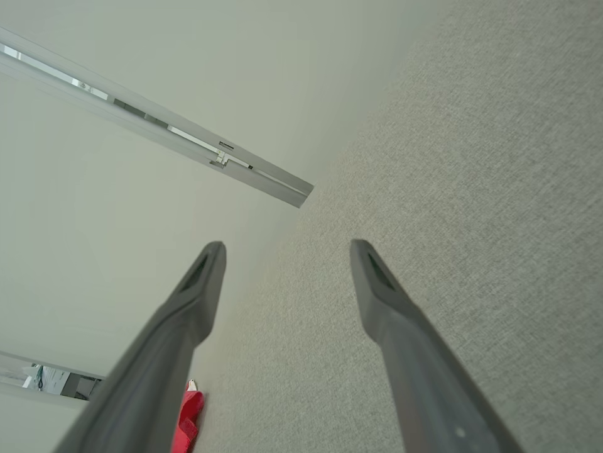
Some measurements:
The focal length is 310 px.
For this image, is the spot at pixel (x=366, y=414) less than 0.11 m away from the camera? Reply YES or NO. NO.
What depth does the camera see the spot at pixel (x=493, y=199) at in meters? I'd say 0.193 m.
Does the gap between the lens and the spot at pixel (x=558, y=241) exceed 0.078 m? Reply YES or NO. YES.
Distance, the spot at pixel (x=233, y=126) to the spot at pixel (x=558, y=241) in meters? Roughly 0.652 m.
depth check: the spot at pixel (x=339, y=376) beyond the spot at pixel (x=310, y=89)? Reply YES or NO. NO.
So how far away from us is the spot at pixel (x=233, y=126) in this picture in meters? Depth: 0.698 m.
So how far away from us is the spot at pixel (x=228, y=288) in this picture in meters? I'd say 0.945 m.
